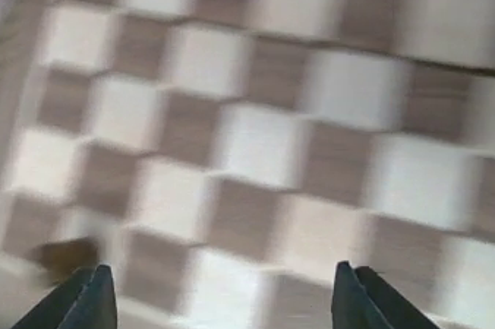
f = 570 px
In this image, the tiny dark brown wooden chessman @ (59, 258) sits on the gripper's left.
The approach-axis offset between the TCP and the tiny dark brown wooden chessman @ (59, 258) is 12.0 centimetres.
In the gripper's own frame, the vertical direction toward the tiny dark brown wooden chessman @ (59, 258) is down.
